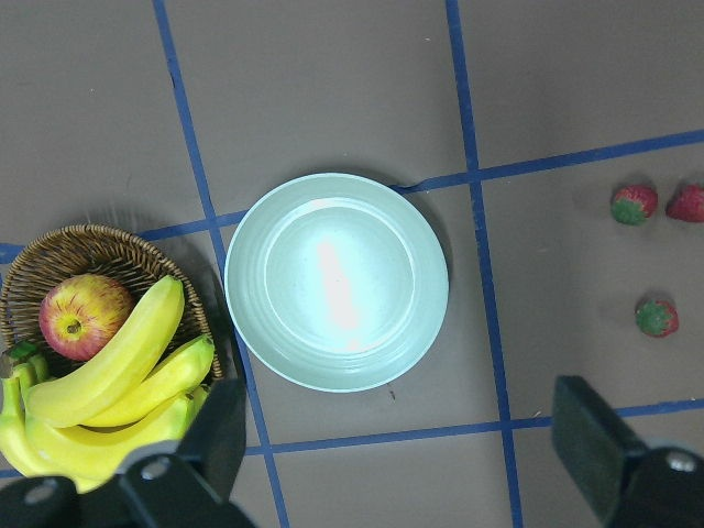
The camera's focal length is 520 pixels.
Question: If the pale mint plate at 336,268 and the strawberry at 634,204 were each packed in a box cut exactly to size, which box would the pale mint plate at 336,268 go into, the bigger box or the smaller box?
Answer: the bigger box

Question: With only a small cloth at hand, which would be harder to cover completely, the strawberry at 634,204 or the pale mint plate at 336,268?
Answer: the pale mint plate

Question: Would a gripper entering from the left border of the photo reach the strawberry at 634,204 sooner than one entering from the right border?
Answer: no

